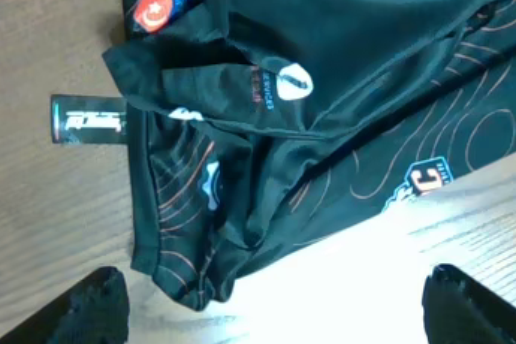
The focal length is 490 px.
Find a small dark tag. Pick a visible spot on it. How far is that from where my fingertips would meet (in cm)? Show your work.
Where the fingertips would meet: at (272, 291), depth: about 9.5 cm
Small dark tag: at (88, 123), depth: about 30.7 cm
Ahead = object depth - fingertip depth = 30.7 - 9.5 = 21.2 cm
Right of the fingertips: about -11.9 cm
Down from the fingertips: about -3.1 cm
Straight-line distance = sqrt(ahead^2 + right^2 + down^2) = sqrt(21.2^2 + (-11.9)^2 + (-3.1)^2) = 24.5 cm
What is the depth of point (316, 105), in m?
0.29
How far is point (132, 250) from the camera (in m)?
0.32
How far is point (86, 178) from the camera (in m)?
0.31
